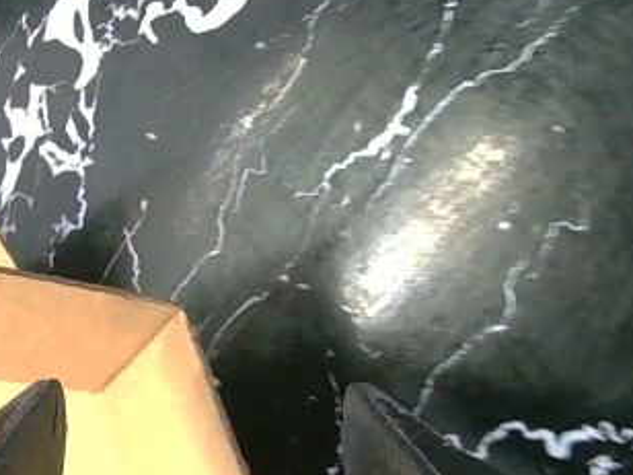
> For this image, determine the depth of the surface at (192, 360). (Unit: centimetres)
Estimated at 18.7 cm.
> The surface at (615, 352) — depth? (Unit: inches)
About 5.7 in.
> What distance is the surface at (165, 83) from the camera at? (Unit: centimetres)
Its depth is about 20.2 cm.
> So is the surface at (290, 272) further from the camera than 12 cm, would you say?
yes
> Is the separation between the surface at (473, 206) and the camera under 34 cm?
yes
